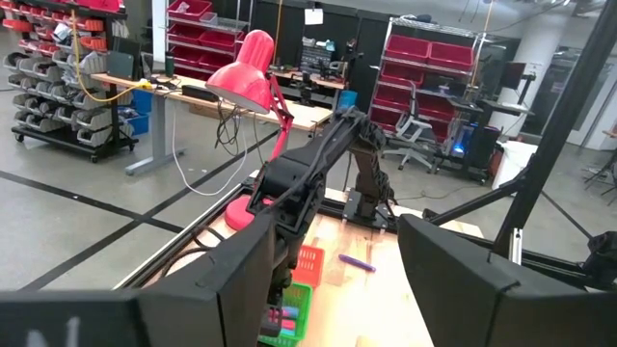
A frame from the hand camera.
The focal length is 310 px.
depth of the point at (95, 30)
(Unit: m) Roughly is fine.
2.45 m.
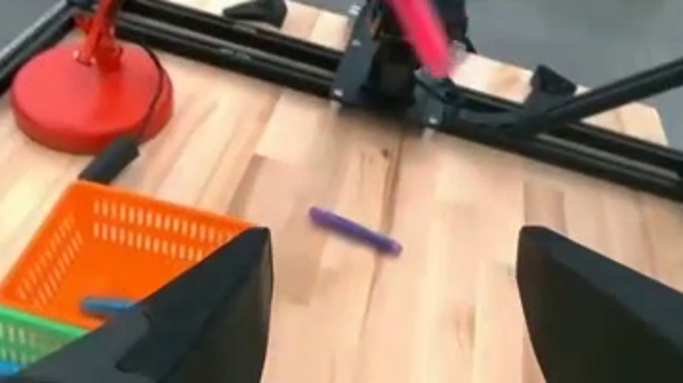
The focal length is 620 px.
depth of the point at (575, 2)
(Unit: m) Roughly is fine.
2.96 m.
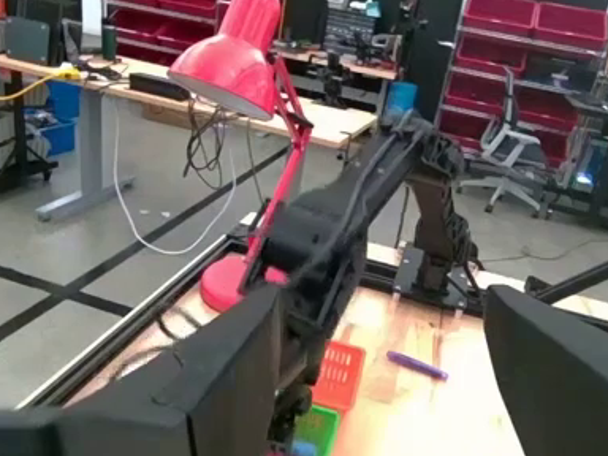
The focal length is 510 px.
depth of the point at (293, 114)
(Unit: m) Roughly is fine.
0.79 m.
